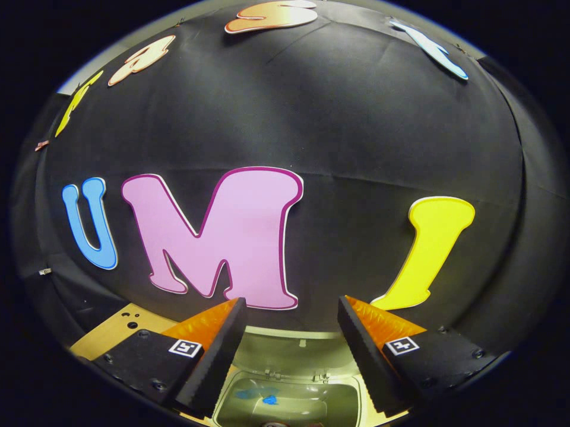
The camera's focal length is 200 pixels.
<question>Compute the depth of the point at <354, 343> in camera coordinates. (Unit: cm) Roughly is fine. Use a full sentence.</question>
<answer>The point at <354, 343> appears at a camera distance of 9 cm.</answer>
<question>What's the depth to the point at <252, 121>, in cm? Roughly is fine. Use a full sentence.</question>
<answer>The camera is separated from the point at <252, 121> by 23 cm.</answer>
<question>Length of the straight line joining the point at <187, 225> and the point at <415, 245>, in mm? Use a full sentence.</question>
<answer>The segment joining the point at <187, 225> and the point at <415, 245> has a length of 381 mm.</answer>
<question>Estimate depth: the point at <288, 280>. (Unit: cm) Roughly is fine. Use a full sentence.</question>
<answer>In camera coordinates, the point at <288, 280> has a depth of 31 cm.</answer>
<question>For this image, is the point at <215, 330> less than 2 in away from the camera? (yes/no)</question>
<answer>No.</answer>
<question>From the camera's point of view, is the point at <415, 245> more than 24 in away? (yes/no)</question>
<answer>No.</answer>
